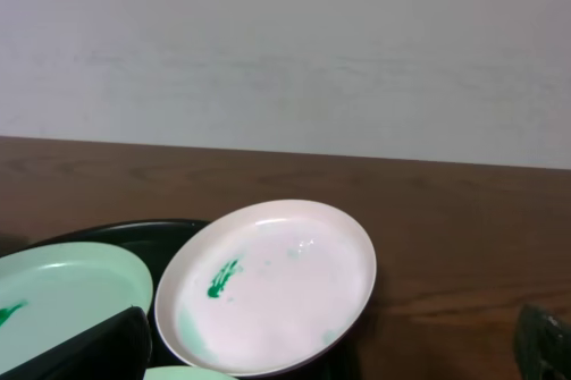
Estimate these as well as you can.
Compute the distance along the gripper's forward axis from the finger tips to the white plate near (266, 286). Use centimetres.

18.4 centimetres.

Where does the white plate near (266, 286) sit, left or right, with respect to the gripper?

Left.

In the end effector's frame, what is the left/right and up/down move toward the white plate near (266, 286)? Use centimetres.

Left 5.1 centimetres and down 12.4 centimetres.

